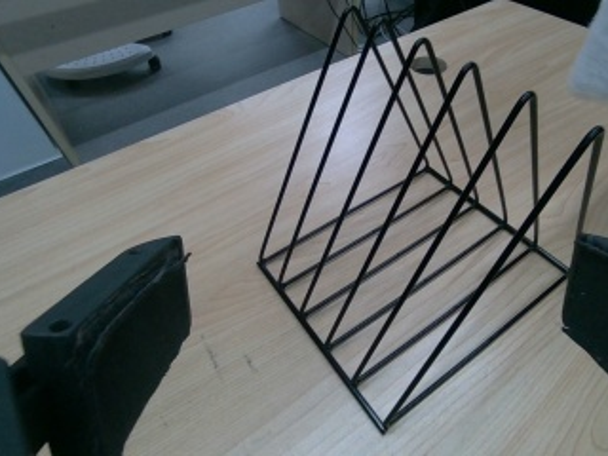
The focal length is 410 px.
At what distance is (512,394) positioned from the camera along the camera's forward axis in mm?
255

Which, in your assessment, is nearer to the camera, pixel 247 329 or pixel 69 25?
pixel 247 329

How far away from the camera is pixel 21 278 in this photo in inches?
13.98

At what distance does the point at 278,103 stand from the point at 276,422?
35.8 cm

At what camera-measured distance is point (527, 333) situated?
279mm

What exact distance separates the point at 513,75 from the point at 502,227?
10.32 inches

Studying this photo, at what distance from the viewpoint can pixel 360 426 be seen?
10.02 inches

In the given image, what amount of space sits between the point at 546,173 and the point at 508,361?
0.666 feet

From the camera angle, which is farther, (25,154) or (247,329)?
(25,154)

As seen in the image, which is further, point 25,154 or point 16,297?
point 25,154

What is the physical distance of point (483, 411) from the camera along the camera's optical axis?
251 millimetres

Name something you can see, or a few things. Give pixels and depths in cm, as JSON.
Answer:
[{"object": "rack", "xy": [422, 228], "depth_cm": 34.8}]

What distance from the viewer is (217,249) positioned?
0.356m

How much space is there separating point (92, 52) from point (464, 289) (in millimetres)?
1296

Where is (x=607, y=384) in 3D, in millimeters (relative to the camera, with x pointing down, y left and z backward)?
(101, -196, -252)

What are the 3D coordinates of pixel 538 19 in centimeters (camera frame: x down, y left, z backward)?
(-30.8, -34.7, -58.4)

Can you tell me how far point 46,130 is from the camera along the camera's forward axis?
124.5 cm

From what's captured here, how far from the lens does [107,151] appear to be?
1.419 m
